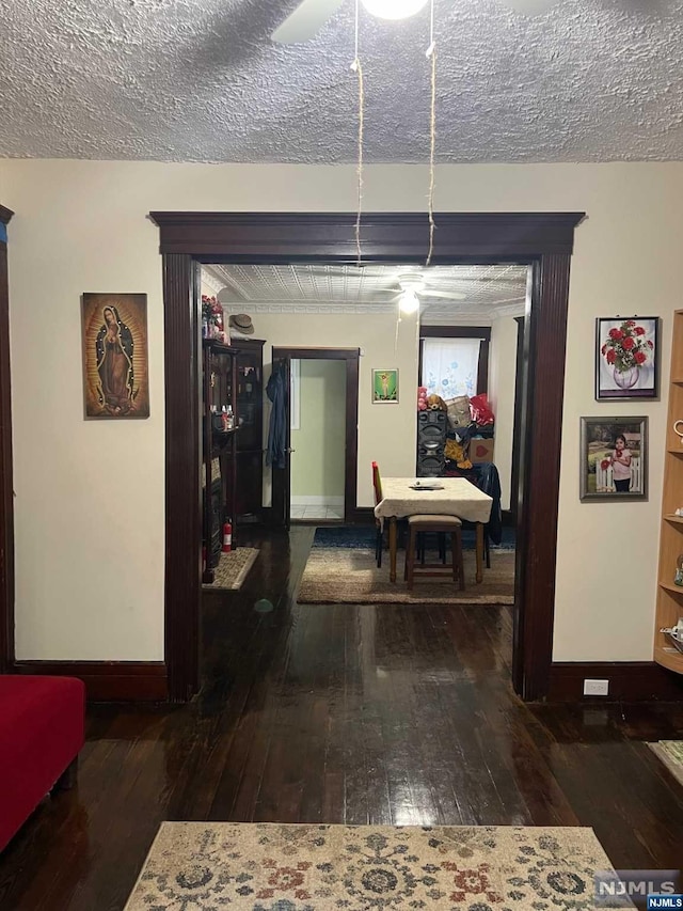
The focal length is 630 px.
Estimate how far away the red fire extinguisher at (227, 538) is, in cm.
588.9
